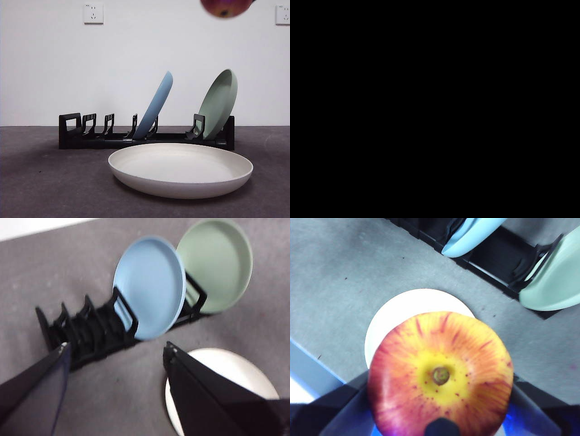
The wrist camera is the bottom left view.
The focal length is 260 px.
**how much further does the gripper need to advance to be level with the light blue plate at column 150, row 288**
0.399 m.

**Looking at this frame, how far are the fingertips from the plate rack at column 97, row 329?**
0.424 m.

**To get my fingers lined up with the light blue plate at column 150, row 288, which way and how far do I move sideways?**
0.069 m right.

